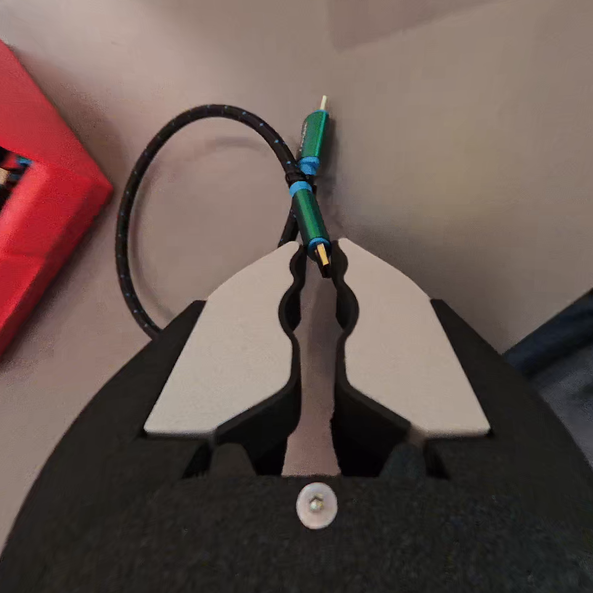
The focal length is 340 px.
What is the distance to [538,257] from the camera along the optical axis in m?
0.12

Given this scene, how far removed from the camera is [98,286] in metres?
0.24

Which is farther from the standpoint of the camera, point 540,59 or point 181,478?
point 540,59

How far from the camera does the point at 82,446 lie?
6.6 centimetres

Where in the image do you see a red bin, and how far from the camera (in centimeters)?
[6,215], 20.4 centimeters

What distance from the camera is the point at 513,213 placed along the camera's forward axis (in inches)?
4.95

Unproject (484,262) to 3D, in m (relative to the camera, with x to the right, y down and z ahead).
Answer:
(0.077, -0.015, 0.130)

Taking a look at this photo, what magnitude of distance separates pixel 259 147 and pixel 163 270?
9.5 centimetres

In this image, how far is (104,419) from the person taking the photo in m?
0.07

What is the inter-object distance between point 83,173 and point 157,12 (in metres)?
0.13

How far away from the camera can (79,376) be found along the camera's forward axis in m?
0.24

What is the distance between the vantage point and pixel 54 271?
0.849ft

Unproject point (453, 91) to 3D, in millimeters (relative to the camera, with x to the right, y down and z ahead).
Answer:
(71, -92, 138)

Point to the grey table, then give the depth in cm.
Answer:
(487, 128), 13.1 cm

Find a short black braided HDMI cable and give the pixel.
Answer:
[124, 215]

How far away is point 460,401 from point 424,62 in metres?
0.15

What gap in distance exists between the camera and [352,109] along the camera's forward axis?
0.16 m

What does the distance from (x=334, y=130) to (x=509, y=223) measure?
94mm
